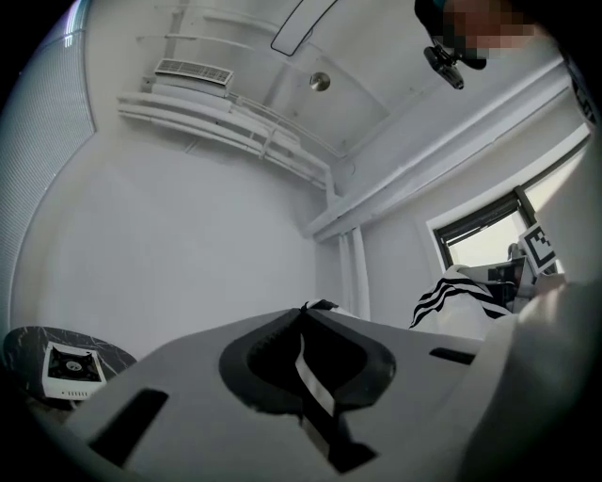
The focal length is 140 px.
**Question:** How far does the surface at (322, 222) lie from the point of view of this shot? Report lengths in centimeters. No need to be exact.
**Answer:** 148 cm.

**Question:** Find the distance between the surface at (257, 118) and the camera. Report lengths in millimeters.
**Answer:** 1315 mm.

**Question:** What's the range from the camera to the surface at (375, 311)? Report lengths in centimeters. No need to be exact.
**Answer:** 117 cm.

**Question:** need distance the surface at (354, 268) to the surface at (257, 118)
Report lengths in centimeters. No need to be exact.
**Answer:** 201 cm.

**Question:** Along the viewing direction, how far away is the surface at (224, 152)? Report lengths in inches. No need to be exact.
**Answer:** 62 in.

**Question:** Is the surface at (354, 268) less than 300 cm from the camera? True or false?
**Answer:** True.

